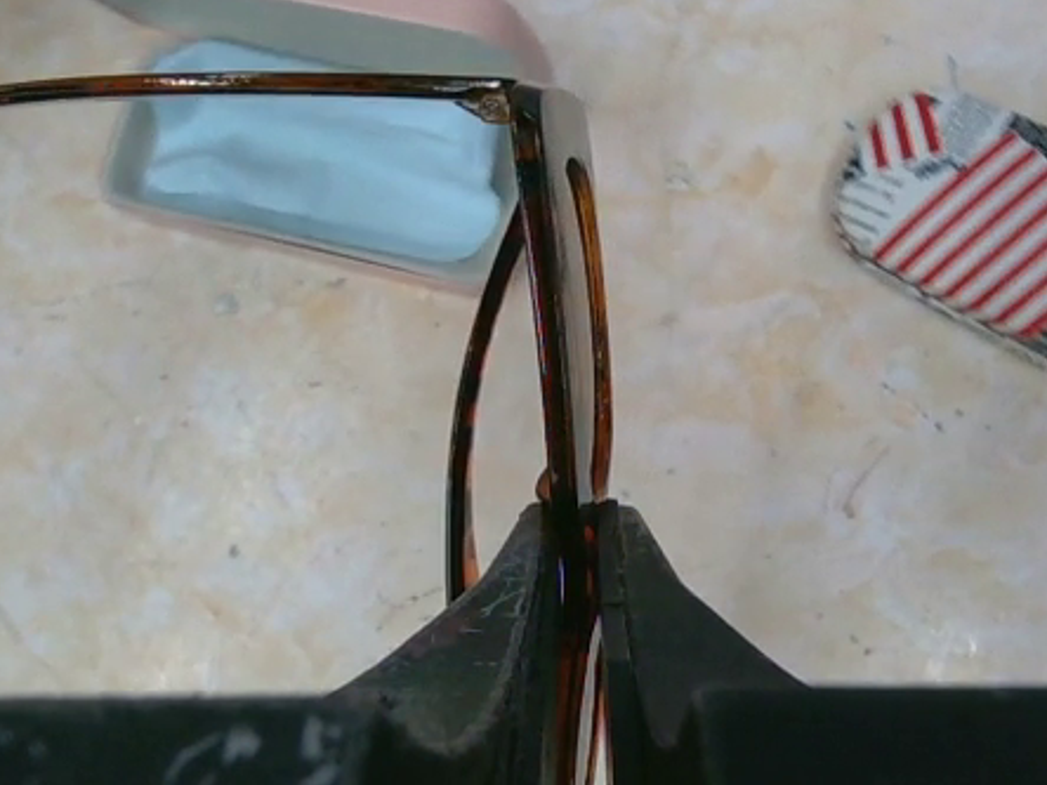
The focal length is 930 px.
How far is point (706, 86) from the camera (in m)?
0.332
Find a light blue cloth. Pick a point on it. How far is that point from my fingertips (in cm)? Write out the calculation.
Where the fingertips would meet: at (589, 522), depth ≈ 14.9 cm
Light blue cloth: at (347, 175), depth ≈ 33.5 cm
Ahead = object depth − fingertip depth = 33.5 − 14.9 = 18.6 cm
Right of the fingertips ≈ -9.3 cm
Down from the fingertips ≈ -10.1 cm
Total distance = √(ahead² + right² + down²) = √(18.6² + (-9.3)² + (-10.1)²) = 23.1 cm
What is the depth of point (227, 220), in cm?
33.5
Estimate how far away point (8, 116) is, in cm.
36.5
